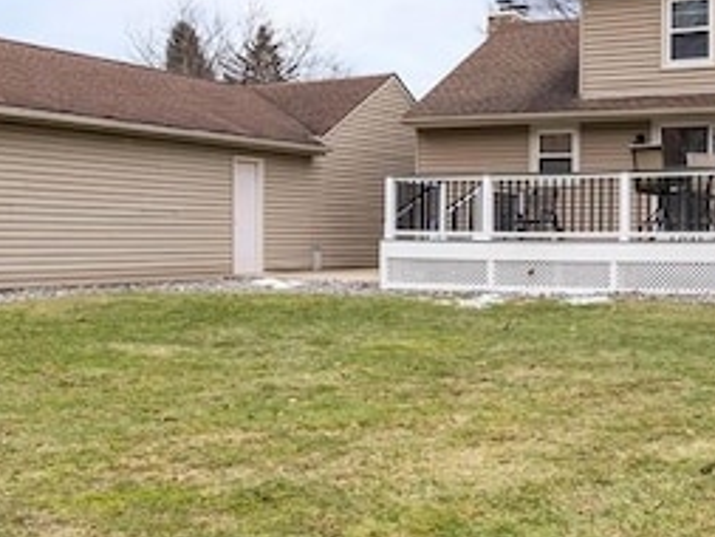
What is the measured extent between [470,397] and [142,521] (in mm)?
2969

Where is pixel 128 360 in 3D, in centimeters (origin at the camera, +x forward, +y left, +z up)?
(849, 168, -67)

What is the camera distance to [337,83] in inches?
997

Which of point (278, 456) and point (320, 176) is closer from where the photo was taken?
point (278, 456)

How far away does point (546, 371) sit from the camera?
787cm

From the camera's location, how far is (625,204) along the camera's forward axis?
45.4ft

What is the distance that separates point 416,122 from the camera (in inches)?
771

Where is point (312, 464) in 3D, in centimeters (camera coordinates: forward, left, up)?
(527, 21, -89)

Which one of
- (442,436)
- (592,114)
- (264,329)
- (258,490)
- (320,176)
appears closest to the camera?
(258,490)

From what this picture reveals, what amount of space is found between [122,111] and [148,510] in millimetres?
13676

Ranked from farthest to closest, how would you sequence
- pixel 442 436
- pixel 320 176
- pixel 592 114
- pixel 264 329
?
pixel 320 176 → pixel 592 114 → pixel 264 329 → pixel 442 436

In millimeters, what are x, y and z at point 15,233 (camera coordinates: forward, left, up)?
(15684, 4658, 484)

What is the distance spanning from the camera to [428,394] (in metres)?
7.05

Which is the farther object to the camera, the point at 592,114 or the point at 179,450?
the point at 592,114

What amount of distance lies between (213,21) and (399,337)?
38221 millimetres

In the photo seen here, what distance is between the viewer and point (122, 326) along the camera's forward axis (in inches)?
419

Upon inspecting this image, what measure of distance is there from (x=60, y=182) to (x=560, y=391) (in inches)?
430

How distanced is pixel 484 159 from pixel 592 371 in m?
12.1

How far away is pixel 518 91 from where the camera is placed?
19436 mm

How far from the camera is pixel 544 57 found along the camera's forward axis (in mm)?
20565

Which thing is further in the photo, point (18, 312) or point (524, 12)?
point (524, 12)

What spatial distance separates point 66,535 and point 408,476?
4.99 ft

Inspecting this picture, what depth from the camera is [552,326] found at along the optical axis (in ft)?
34.1
